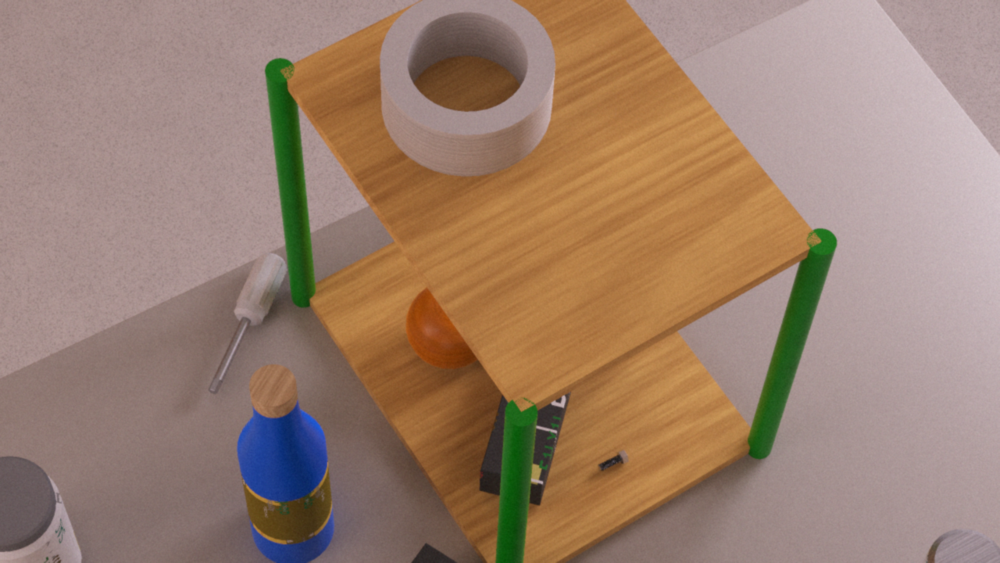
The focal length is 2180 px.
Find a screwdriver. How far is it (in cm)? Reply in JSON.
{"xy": [252, 306], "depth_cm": 165.6}
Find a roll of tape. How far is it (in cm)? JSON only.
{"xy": [461, 130], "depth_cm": 134.5}
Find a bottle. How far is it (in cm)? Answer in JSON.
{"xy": [284, 471], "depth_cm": 144.9}
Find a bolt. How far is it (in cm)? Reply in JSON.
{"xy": [614, 460], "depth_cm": 160.6}
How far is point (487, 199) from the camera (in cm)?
137.8
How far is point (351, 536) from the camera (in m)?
1.591
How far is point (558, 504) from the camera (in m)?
1.596
